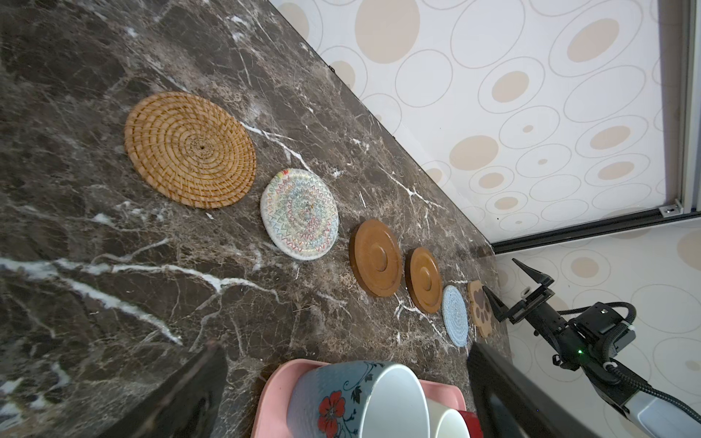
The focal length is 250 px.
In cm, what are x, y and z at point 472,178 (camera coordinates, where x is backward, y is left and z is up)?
(-65.4, -33.3, 10.3)

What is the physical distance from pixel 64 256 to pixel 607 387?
0.72 m

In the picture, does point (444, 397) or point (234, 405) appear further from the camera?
point (444, 397)

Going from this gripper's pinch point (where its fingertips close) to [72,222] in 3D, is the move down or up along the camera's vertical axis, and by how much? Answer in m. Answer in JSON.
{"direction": "up", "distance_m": 0.049}

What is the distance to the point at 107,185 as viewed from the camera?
179mm

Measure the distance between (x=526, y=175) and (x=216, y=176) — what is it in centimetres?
69.8

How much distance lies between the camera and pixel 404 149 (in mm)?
553

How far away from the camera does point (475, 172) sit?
2.081ft

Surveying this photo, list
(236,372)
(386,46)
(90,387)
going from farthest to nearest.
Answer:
(386,46) → (236,372) → (90,387)

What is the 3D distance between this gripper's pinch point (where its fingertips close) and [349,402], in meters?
0.10

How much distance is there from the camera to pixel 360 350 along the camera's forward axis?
30.6cm

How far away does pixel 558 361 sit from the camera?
50.5 centimetres

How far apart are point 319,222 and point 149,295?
0.567 ft

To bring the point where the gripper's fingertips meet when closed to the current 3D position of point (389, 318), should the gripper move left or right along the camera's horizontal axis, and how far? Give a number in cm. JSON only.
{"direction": "right", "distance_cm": 6.1}

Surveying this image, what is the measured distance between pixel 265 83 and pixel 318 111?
3.36 inches

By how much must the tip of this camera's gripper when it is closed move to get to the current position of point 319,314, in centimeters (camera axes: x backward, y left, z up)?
(-18.4, 3.1, -4.9)

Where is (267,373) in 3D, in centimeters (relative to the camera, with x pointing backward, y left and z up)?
(-22.2, 7.2, -13.0)

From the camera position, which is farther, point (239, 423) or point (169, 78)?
point (169, 78)

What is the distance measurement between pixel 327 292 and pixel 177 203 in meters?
0.17

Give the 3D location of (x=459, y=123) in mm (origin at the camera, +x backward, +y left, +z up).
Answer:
(-529, -242, 194)

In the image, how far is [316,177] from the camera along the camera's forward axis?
1.054 feet

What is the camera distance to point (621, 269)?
0.66m

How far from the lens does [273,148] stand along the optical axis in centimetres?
29.3

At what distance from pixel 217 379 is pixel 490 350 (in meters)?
0.10

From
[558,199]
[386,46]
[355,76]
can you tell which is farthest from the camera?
[558,199]

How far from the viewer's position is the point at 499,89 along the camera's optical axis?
0.46 meters

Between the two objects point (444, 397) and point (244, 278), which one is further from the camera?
point (444, 397)
